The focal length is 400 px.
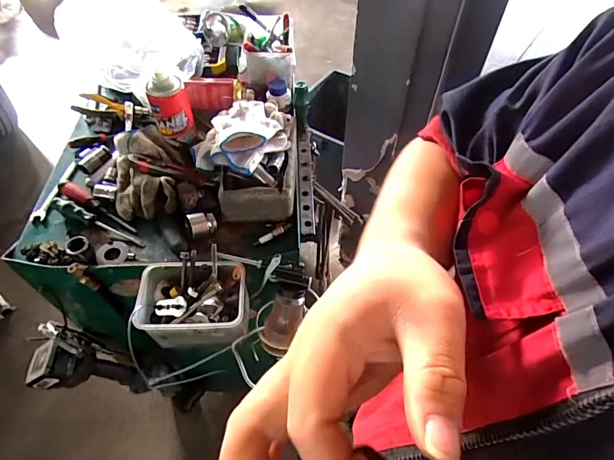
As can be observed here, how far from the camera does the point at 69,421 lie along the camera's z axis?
1282mm

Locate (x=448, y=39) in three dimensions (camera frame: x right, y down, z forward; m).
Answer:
(0.289, -0.388, 0.808)

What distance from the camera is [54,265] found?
62.3cm

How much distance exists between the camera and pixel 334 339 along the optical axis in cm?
16.5

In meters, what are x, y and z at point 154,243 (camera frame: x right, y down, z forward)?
(-0.252, 0.022, 0.655)

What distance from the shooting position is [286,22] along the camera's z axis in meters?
0.897

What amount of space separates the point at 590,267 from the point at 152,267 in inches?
22.21

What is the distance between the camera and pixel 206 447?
47.98 inches

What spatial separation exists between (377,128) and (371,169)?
12.3 centimetres

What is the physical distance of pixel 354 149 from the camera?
3.854 feet

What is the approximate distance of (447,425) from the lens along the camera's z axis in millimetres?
140

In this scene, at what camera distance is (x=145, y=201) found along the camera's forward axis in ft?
2.204

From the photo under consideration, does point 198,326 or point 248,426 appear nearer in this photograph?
point 248,426

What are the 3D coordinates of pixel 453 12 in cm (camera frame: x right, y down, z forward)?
(27.2, -40.4, 73.7)

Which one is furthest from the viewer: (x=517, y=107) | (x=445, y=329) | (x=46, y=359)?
(x=46, y=359)

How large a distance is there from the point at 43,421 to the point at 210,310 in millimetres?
1087

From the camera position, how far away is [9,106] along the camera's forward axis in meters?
2.084

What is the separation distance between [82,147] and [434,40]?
74.4cm

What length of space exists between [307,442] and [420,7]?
85.2cm

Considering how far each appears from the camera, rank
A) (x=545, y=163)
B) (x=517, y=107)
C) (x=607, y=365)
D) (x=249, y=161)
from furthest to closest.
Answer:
(x=249, y=161) → (x=517, y=107) → (x=545, y=163) → (x=607, y=365)

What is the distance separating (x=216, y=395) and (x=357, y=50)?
1.068 meters

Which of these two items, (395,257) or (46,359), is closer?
(395,257)

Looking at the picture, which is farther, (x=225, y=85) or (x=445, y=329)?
(x=225, y=85)
